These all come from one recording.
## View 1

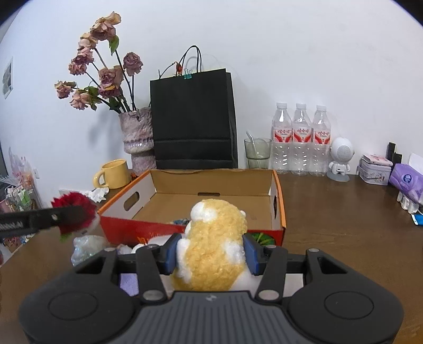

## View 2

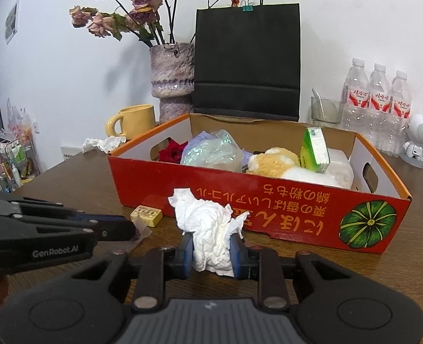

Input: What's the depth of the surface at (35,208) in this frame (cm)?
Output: 14.2 centimetres
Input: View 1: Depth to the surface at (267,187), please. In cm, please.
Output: 47.4 centimetres
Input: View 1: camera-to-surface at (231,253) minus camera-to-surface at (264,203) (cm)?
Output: -34.5 centimetres
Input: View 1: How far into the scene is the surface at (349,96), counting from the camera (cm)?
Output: 47.1 centimetres
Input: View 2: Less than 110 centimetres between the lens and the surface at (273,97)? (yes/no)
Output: yes
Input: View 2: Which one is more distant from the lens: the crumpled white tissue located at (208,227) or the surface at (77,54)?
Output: the surface at (77,54)
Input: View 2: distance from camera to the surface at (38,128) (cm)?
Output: 118.6 centimetres
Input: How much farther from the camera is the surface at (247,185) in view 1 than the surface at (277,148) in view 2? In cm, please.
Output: 19.2 centimetres
